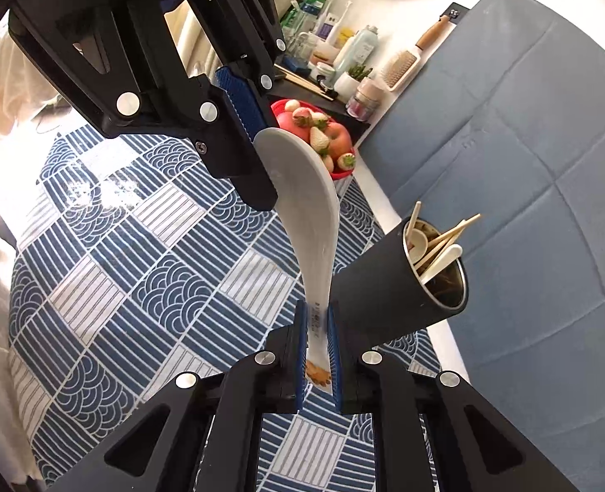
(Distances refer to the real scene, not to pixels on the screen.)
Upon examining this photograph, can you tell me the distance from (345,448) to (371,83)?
2.262 feet

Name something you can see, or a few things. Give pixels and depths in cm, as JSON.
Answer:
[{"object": "black utensil holder", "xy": [389, 296], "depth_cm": 21.4}, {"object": "white ceramic spoon", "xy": [309, 200], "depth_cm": 9.7}, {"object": "patterned blue tablecloth", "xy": [125, 258], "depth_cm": 23.8}]

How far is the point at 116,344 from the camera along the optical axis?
0.191 meters

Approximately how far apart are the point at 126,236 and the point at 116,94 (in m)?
0.263

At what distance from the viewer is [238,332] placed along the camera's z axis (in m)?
0.262

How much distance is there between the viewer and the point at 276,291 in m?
0.312

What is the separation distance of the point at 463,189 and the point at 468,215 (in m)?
0.050

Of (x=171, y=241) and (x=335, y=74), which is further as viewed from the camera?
(x=335, y=74)

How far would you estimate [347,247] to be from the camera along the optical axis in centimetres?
41.3

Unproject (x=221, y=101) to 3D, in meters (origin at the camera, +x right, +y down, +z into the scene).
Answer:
(-0.028, -0.049, 0.074)

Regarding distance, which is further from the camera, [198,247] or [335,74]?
[335,74]

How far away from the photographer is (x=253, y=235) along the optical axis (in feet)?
1.116

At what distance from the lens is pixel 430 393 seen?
62 mm

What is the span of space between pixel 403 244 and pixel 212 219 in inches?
9.37

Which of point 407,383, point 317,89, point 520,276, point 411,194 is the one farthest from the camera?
point 317,89

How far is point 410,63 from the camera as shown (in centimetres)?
42.8

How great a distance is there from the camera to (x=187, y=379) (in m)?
0.065

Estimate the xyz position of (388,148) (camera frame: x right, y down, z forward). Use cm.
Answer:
(19.9, -22.7, 54.5)
